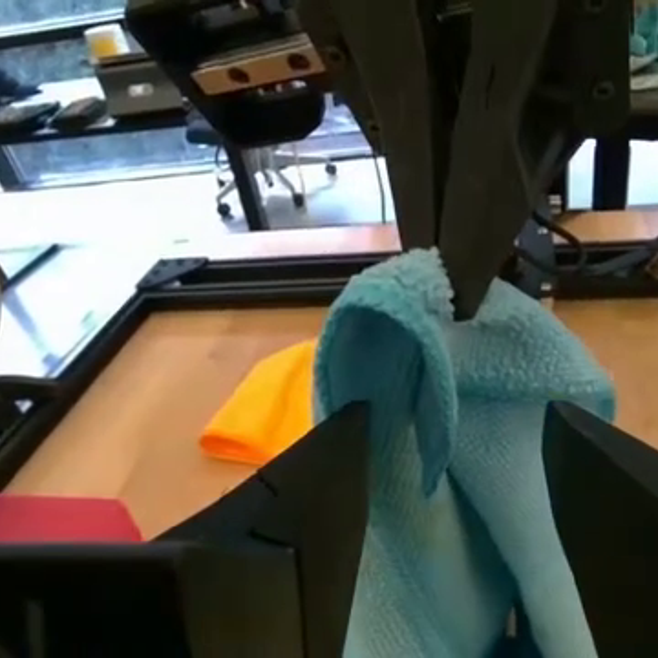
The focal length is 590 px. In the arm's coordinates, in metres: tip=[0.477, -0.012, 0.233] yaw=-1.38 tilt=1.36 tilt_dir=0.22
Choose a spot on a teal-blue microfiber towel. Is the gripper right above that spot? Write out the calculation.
Teal-blue microfiber towel: pixel (457, 381)
Spot straight below the gripper: below the picture
Gap right in the picture ≈ 0.002 m
Gap up in the picture ≈ 0.021 m
Picture right, in the arm's axes = (cos(yaw), sin(yaw)) = (cos(-1.38), sin(-1.38)) = (0.190, -0.982)
Picture up, in the arm's axes = (-sin(yaw), cos(yaw)) = (0.982, 0.190)
Move = gap right × picture right + gap up × picture up = 0.002 × (0.190, -0.982) + 0.021 × (0.982, 0.190) = (0.021, 0.002) m
Goal = tip + move = (0.477, -0.012) + (0.021, 0.002) = (0.498, -0.010) m
Length of the move = √(0.021² + 0.002²) = 0.021 m
Lined up (within 0.02 m)? 0.021 ≥ 0.02, so no
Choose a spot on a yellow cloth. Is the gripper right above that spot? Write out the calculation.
Yellow cloth: pixel (262, 421)
Spot straight below the gripper: below the picture
Gap right in the picture ≈ -0.139 m
Gap up in the picture ≈ 0.260 m
Picture right, in the arm's axes = (cos(yaw), sin(yaw)) = (cos(-1.38), sin(-1.38)) = (0.190, -0.982)
Picture up, in the arm's axes = (-sin(yaw), cos(yaw)) = (0.982, 0.190)
Move = gap right × picture right + gap up × picture up = -0.139 × (0.190, -0.982) + 0.260 × (0.982, 0.190) = (0.229, 0.186) m
Goal = tip + move = (0.477, -0.012) + (0.229, 0.186) = (0.706, 0.174) m
Length of the move = √(0.229² + 0.186²) = 0.295 m
Lined up (within 0.02 m)? 0.295 ≥ 0.02, so no
